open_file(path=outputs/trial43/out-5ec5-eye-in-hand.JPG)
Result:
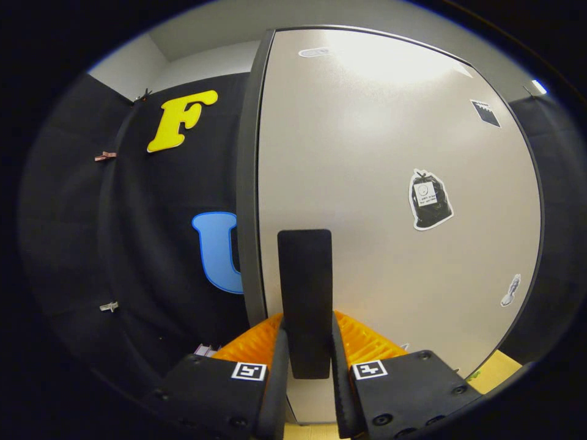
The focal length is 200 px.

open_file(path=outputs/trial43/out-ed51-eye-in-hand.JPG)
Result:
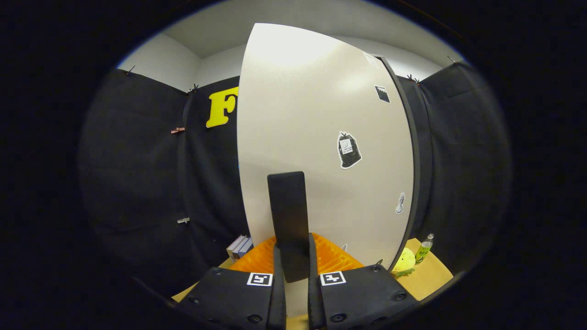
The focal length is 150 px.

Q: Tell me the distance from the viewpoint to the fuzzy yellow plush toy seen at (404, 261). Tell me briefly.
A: The depth is 433 mm.
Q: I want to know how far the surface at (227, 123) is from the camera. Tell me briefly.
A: 748 mm.
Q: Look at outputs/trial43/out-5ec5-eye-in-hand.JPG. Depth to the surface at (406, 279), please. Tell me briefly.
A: Looks like 152 mm.
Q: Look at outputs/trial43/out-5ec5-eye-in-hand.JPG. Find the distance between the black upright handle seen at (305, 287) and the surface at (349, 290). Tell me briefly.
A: Roughly 70 mm.
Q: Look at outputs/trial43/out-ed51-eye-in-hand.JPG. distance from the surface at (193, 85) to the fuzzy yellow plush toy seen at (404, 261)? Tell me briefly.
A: It's about 1832 mm.
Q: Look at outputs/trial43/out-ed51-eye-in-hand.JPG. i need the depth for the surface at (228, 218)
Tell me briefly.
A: Somewhere near 793 mm.
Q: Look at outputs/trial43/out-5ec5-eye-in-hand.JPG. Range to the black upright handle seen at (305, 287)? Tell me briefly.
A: 99 mm from the camera.
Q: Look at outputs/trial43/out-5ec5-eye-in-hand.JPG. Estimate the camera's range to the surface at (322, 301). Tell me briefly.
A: Depth: 99 mm.
